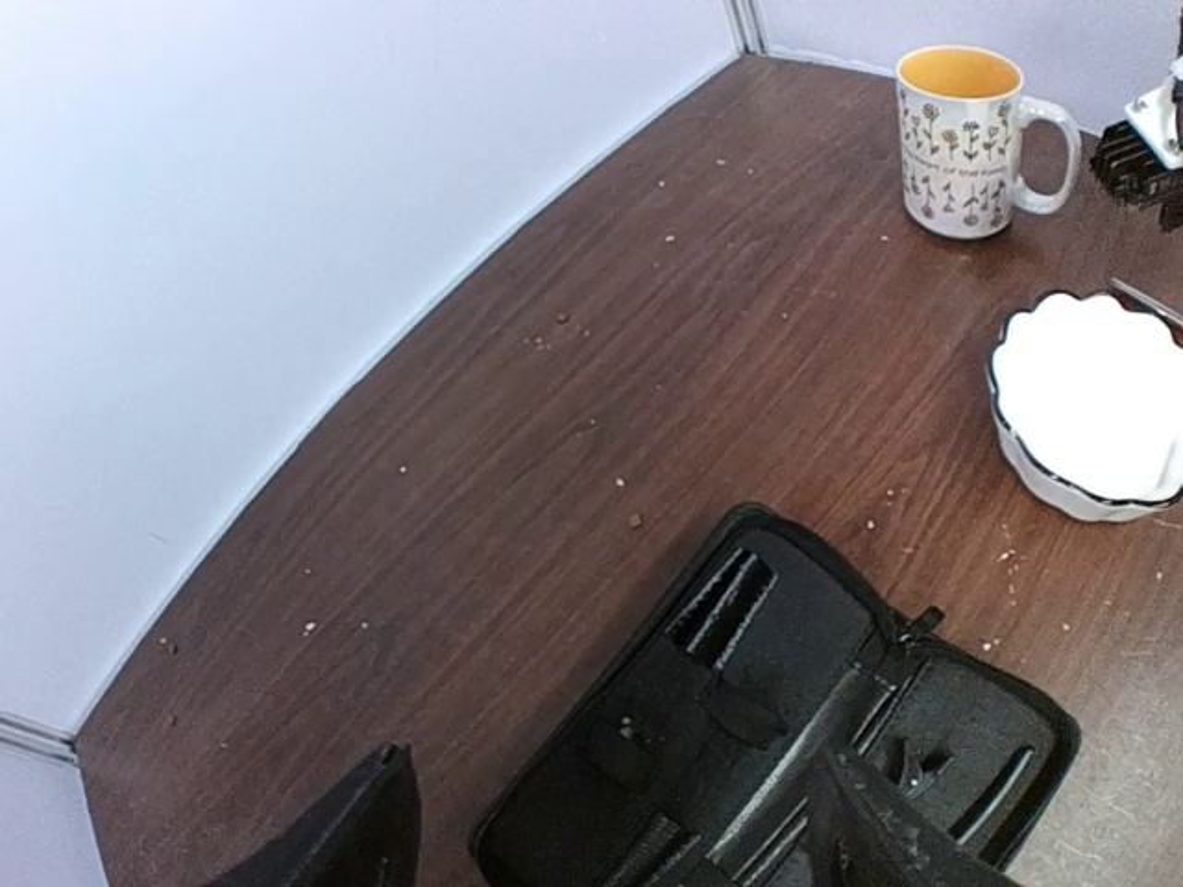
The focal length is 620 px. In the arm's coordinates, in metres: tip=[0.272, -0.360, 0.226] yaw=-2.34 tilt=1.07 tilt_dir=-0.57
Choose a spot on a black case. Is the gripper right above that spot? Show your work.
Black case: pixel (769, 666)
Going straight down, the gripper lands at: (759, 815)
Gap right in the picture ≈ 0.012 m
Gap up in the picture ≈ 0.067 m
Picture right, in the arm's axes = (cos(yaw), sin(yaw)) = (cos(-2.34), sin(-2.34)) = (-0.696, -0.718)
Picture up, in the arm's axes = (-sin(yaw), cos(yaw)) = (0.718, -0.696)
Move = gap right · picture right + gap up · picture up = 0.012 · (-0.696, -0.718) + 0.067 · (0.718, -0.696) = (0.040, -0.055) m
Goal = tip + move = (0.272, -0.360) + (0.040, -0.055) = (0.312, -0.415) m
Length of the move = √(0.040² + (-0.055)²) = 0.068 m
Lined up (within 0.02 m)? 0.068 ≥ 0.02, so no
